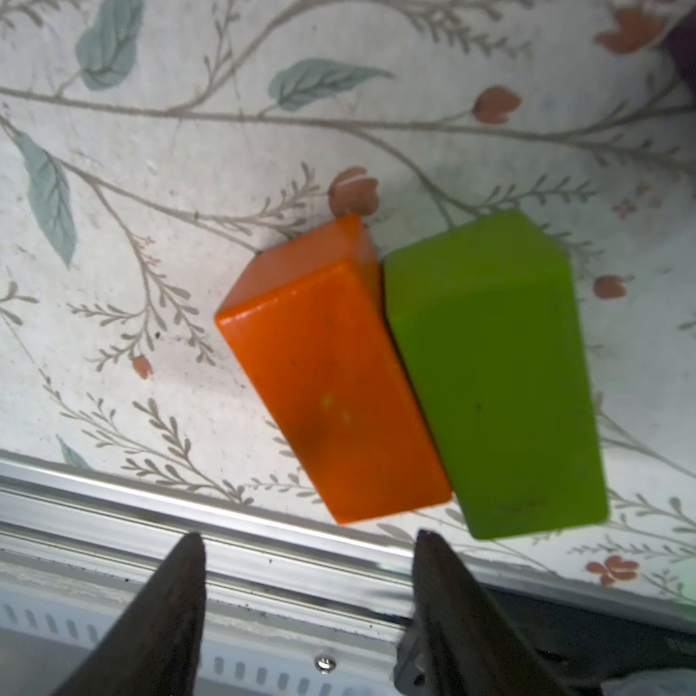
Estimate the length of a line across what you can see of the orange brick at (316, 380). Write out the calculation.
Actual size ≈ 2.9 cm
Opposite edges: (261, 398), (396, 355)
Size in pixels = sqrt((396 - 261)^2 + (398 - 355)^2) = 142 px
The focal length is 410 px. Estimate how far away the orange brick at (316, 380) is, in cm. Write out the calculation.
Depth = focal length * actual size / size in pixels = 410 * 2.9 / 142 = 8.4 cm
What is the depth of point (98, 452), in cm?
14.5
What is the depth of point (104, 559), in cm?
18.0
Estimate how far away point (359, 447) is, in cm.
8.7
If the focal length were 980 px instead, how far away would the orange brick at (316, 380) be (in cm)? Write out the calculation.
Depth = focal length * actual size / size in pixels = 980 * 2.9 / 142 = 20.0 cm
